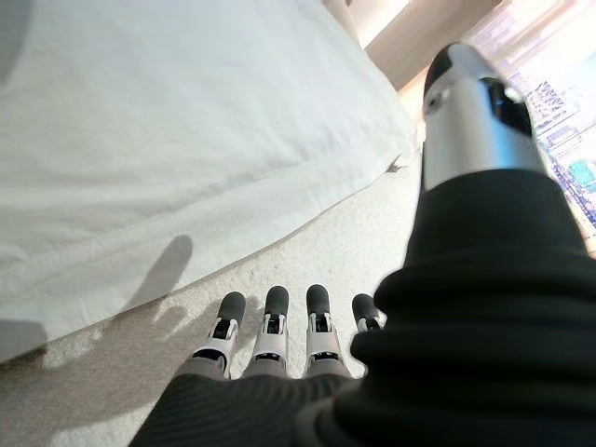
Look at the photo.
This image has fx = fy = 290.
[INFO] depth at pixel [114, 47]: 16.7 centimetres.
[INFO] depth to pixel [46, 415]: 14.3 centimetres.
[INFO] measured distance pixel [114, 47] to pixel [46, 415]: 20.5 centimetres.
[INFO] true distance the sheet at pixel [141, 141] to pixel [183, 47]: 7.4 centimetres.
